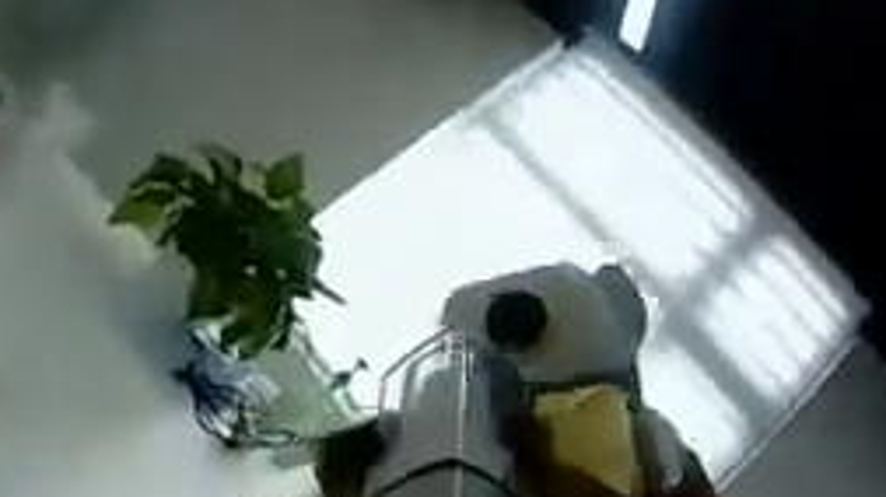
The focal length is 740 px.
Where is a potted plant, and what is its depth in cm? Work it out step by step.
Position in the image: (222, 211)
Endpoints: (184, 159), (297, 310)
Apparent span = √((297 - 184)² + (310 - 159)²) = 189 px
Real span ≈ 32.3 cm
Distance from the camera = focal length · real span / apparent span = 740 · 32.3 / 189 = 126.5 cm
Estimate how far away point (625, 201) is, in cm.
279.9
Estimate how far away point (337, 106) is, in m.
2.969
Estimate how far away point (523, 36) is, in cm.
309.0
